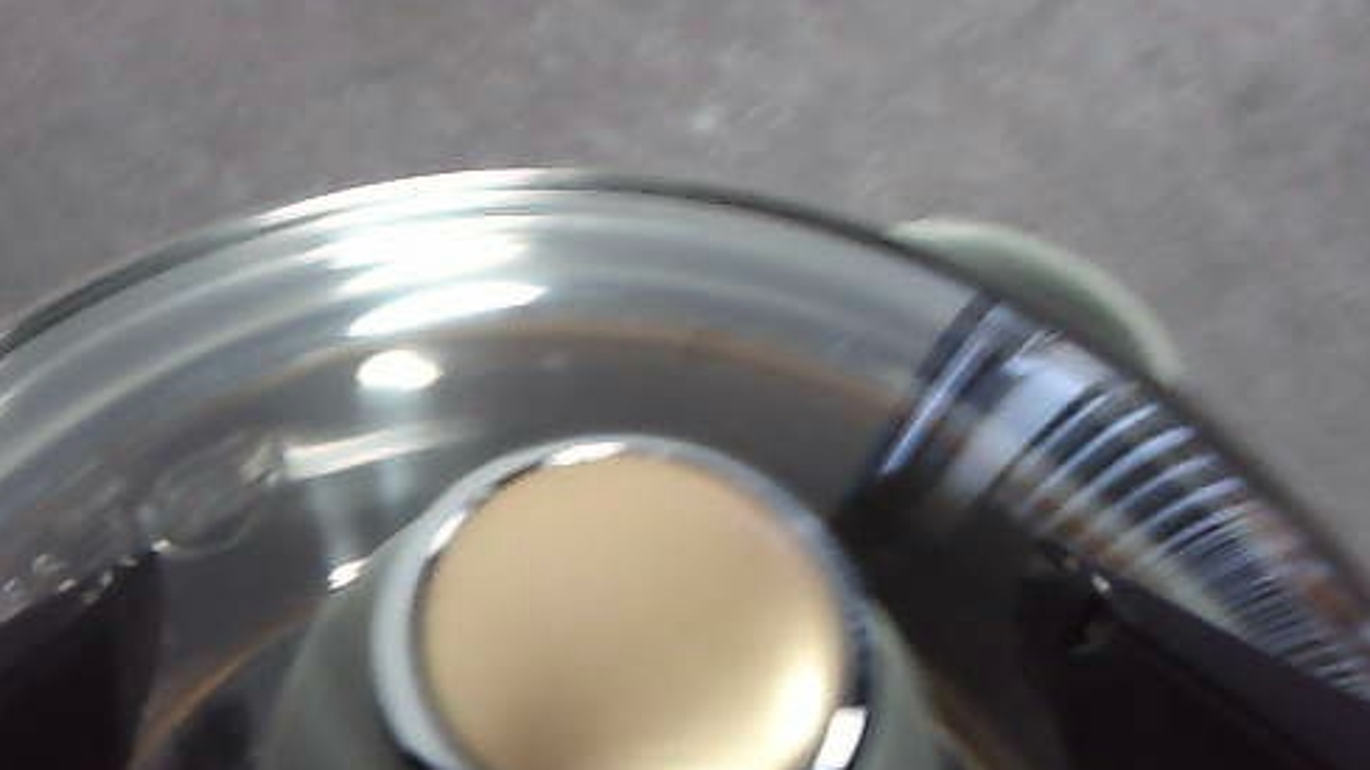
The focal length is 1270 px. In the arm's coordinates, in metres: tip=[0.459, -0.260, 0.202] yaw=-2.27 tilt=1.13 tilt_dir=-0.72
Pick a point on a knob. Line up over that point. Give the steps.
Knob: at (626, 645)
Where the gripper would land: (594, 588)
Error right in the picture: about 0.002 m
Error up in the picture: about -0.012 m
Picture right, in the arm's axes = (cos(yaw), sin(yaw)) = (cos(-2.27), sin(-2.27)) = (-0.644, -0.765)
Picture up, in the arm's axes = (-sin(yaw), cos(yaw)) = (0.765, -0.644)
Move = error right * picture right + error up * picture up = 0.002 * (-0.644, -0.765) + (-0.012) * (0.765, -0.644) = (-0.010, 0.006) m
Target = tip + move = (0.459, -0.260) + (-0.010, 0.006) = (0.449, -0.254) m
Length of the move = sqrt((-0.010)^2 + 0.006^2) = 0.012 m
Lined up before moving (within 0.02 m)? 0.012 < 0.02, so yes
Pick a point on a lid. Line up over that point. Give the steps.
Lid: at (379, 317)
Where the gripper would land: (594, 588)
Error right in the picture: about -0.037 m
Error up in the picture: about 0.084 m
Picture right, in the arm's axes = (cos(yaw), sin(yaw)) = (cos(-2.27), sin(-2.27)) = (-0.644, -0.765)
Picture up, in the arm's axes = (-sin(yaw), cos(yaw)) = (0.765, -0.644)
Move = error right * picture right + error up * picture up = -0.037 * (-0.644, -0.765) + 0.084 * (0.765, -0.644) = (0.088, -0.026) m
Target = tip + move = (0.459, -0.260) + (0.088, -0.026) = (0.547, -0.286) m
Length of the move = sqrt(0.088^2 + (-0.026)^2) = 0.092 m
Lined up before moving (within 0.02 m)? 0.092 >= 0.02, so no
